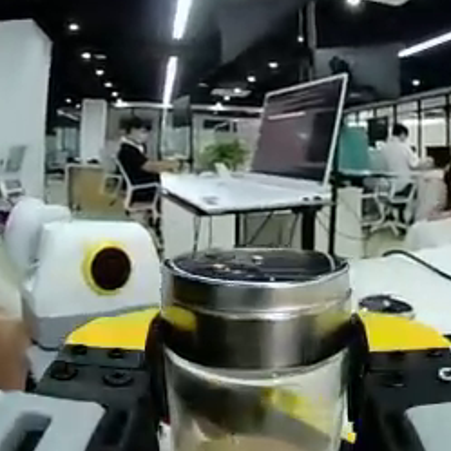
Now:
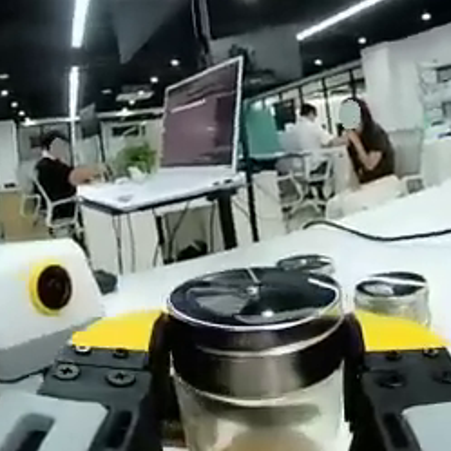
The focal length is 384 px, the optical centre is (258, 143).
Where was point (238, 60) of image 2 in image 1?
[342, 77]
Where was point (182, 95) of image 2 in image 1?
[281, 103]
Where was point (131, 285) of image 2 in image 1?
hidden
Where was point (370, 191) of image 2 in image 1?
out of view
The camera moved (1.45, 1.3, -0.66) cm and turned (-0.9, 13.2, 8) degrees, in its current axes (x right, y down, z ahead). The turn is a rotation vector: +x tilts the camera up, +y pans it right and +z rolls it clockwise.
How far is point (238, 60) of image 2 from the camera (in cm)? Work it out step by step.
Same point in image 1: (342, 77)
Lens distortion: small
Without the rotation = (342, 77) rotated by (0.9, -13.2, -8) degrees = (242, 67)
Parallax in y = 67 - 60 = 7 px, too small to triangulate
Depth by eye: about 76.7 cm
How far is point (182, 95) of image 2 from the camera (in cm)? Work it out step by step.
Same point in image 1: (281, 103)
Lens distortion: small
Without the rotation = (281, 103) rotated by (0.9, -13.2, -8) degrees = (186, 100)
Parallax in y = 100 - 95 = 5 px, too small to triangulate
Depth by eye: about 95.0 cm
